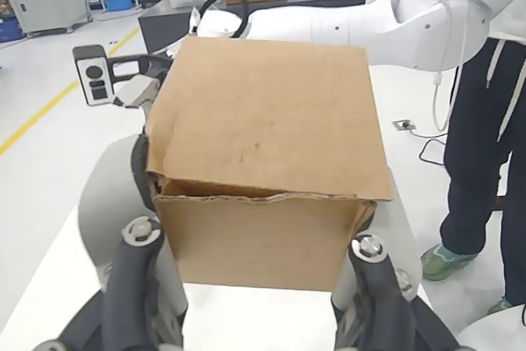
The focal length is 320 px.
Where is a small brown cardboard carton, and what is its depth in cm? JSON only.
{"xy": [265, 166], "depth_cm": 10.0}
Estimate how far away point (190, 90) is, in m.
0.12
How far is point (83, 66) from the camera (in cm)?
35.8
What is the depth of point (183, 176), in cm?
9.8
